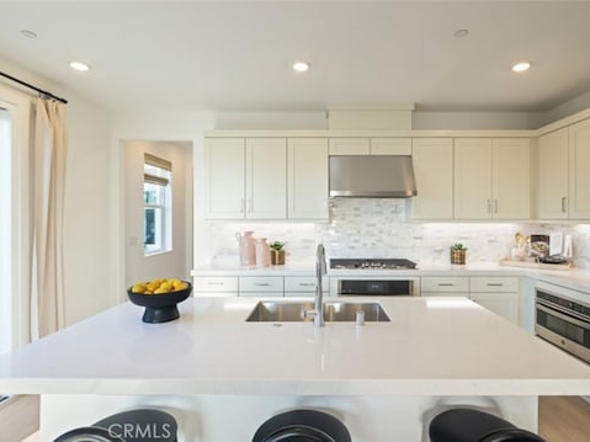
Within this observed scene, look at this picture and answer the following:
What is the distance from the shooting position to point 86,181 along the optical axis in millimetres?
3639

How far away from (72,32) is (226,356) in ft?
7.54

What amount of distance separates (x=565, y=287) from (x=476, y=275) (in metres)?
0.75

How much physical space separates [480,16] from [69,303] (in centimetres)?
401

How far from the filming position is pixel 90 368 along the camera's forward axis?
125 cm

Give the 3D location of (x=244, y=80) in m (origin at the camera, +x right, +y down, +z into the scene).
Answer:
(-0.42, -1.21, 3.02)

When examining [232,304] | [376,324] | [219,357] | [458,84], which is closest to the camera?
[219,357]

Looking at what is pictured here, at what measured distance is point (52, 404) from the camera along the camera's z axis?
145 centimetres

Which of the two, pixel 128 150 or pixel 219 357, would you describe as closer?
pixel 219 357

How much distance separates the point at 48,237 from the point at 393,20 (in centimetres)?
308

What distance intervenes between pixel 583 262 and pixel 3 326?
5030 millimetres

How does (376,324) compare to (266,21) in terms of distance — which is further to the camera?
(266,21)

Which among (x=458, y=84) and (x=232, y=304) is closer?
(x=232, y=304)

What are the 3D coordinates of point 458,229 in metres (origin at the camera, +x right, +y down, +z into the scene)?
(1.85, 0.10, 3.75)

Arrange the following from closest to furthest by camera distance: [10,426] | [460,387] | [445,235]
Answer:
[460,387] → [10,426] → [445,235]

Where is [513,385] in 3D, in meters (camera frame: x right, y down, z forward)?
(0.69, 0.52, 1.05)

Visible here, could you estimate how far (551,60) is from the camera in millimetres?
2448

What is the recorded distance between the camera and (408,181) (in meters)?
3.39

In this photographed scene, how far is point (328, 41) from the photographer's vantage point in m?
2.29

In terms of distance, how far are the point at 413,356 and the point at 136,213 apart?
404 cm

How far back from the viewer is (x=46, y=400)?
1455mm

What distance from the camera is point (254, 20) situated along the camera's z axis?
6.87 ft

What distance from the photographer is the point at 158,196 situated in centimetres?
541
